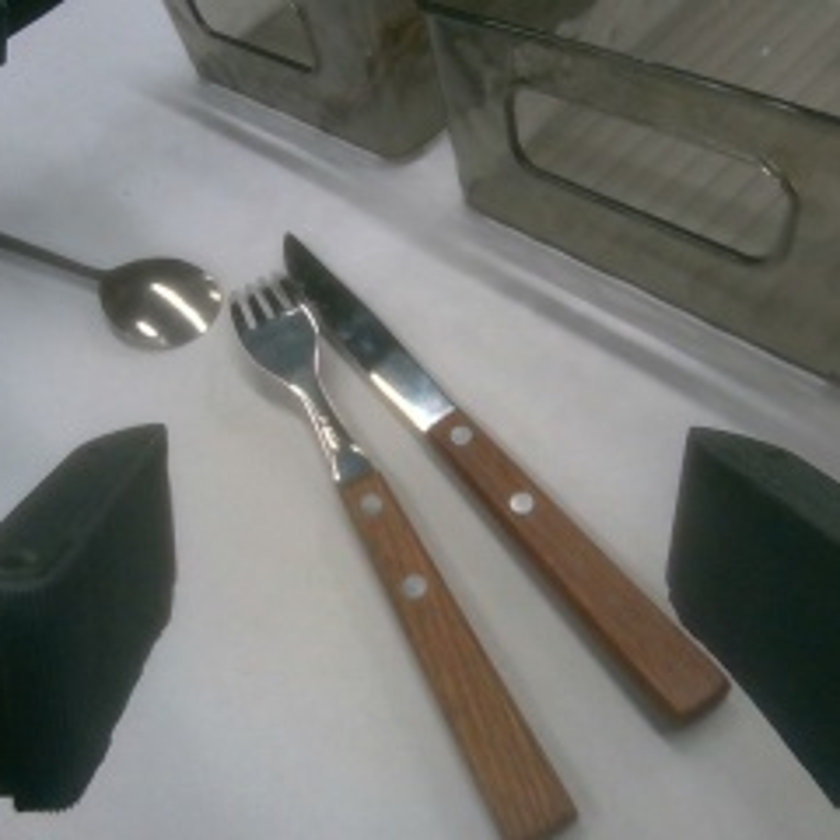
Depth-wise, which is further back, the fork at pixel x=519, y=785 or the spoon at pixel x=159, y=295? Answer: spoon
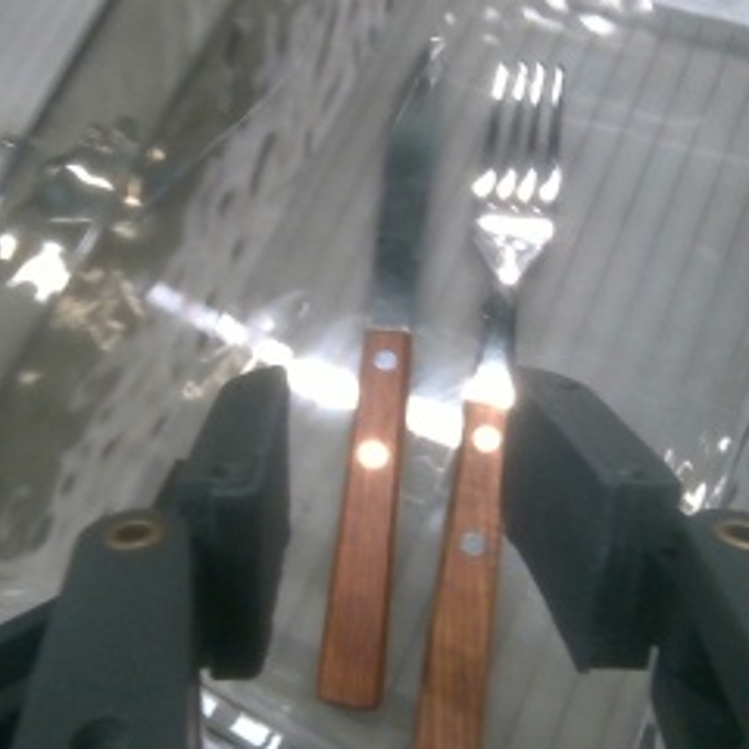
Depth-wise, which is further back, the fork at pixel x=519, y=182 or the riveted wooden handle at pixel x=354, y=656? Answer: fork
